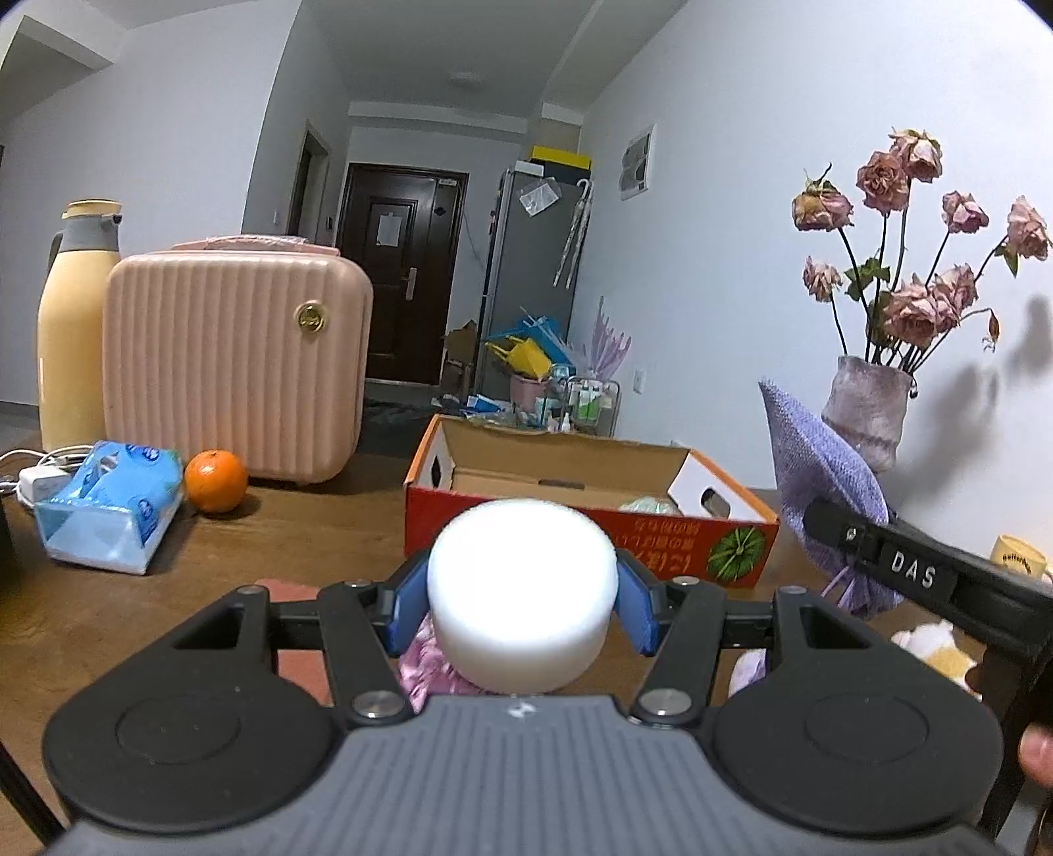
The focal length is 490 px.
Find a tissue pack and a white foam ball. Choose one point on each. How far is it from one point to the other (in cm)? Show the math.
Tissue pack: at (107, 521), depth ≈ 25.7 cm
White foam ball: at (520, 575), depth ≈ 12.2 cm
Offset across the image ≈ 30.0 cm
Depth offset = 25.7 − 12.2 = 13.5 cm
Straight-line distance = √(offset across the image² + depth offset²) = √(30.0² + 13.5²) = 32.9 cm
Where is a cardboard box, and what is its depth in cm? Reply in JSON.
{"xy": [722, 533], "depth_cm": 39.3}
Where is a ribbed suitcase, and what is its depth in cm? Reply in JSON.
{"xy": [239, 351], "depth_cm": 41.6}
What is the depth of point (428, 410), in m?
1.33
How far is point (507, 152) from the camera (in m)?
4.20
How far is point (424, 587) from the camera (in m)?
0.12
